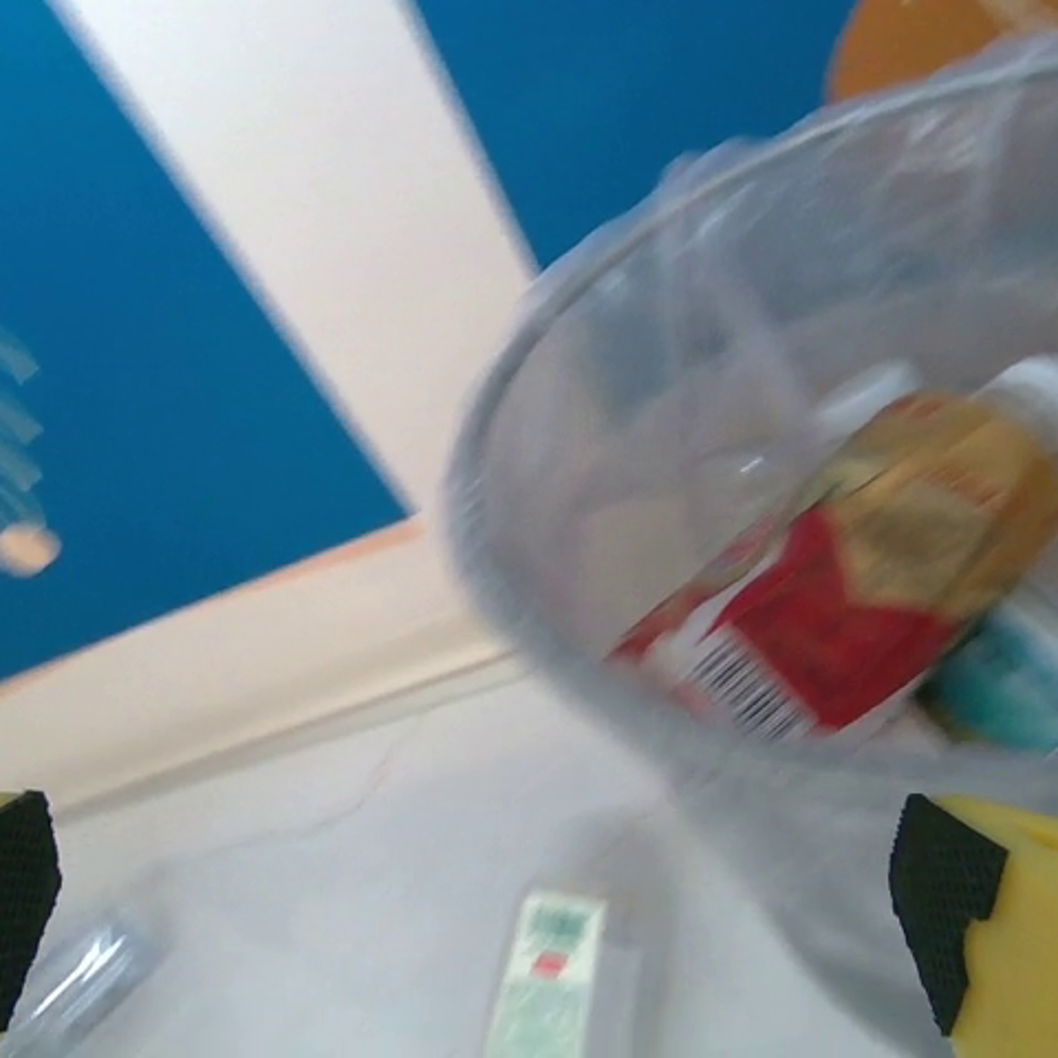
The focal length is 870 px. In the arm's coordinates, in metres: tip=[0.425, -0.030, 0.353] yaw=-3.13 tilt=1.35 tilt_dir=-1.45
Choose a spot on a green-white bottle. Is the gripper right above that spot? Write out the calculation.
Green-white bottle: at (545, 981)
Where the gripper would land: below the image
Gap right in the image ≈ -0.098 m
Gap up in the image ≈ 0.099 m
Image right, in the arm's axes = (cos(yaw), sin(yaw)) = (cos(-3.13), sin(-3.13)) = (-1.000, -0.012)
Image up, in the arm's axes = (-sin(yaw), cos(yaw)) = (0.012, -1.000)
Move = gap right × image right + gap up × image up = -0.098 × (-1.000, -0.012) + 0.099 × (0.012, -1.000) = (0.099, -0.098) m
Target = tip + move = (0.425, -0.030) + (0.099, -0.098) = (0.524, -0.128) m
Distance to move = √(0.099² + (-0.098)²) = 0.139 m
Lined up (within 0.02 m)? 0.139 ≥ 0.02, so no
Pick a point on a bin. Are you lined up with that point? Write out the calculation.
Bin: at (523, 375)
Where the gripper would land: below the image
Gap right in the image ≈ -0.014 m
Gap up in the image ≈ 0.204 m
Image right, in the arm's axes = (cos(yaw), sin(yaw)) = (cos(-3.13), sin(-3.13)) = (-1.000, -0.012)
Image up, in the arm's axes = (-sin(yaw), cos(yaw)) = (0.012, -1.000)
Move = gap right × image right + gap up × image up = -0.014 × (-1.000, -0.012) + 0.204 × (0.012, -1.000) = (0.016, -0.204) m
Target = tip + move = (0.425, -0.030) + (0.016, -0.204) = (0.441, -0.234) m
Distance to move = √(0.016² + (-0.204)²) = 0.205 m
Lined up (within 0.02 m)? 0.205 ≥ 0.02, so no
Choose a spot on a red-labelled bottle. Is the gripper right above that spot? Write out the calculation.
Red-labelled bottle: at (843, 585)
Where the gripper would land: below the image
Gap right in the image ≈ 0.056 m
Gap up in the image ≈ 0.121 m
Image right, in the arm's axes = (cos(yaw), sin(yaw)) = (cos(-3.13), sin(-3.13)) = (-1.000, -0.012)
Image up, in the arm's axes = (-sin(yaw), cos(yaw)) = (0.012, -1.000)
Move = gap right × image right + gap up × image up = 0.056 × (-1.000, -0.012) + 0.121 × (0.012, -1.000) = (-0.055, -0.122) m
Target = tip + move = (0.425, -0.030) + (-0.055, -0.122) = (0.370, -0.152) m
Distance to move = √((-0.055)² + (-0.122)²) = 0.134 m
Lined up (within 0.02 m)? 0.134 ≥ 0.02, so no
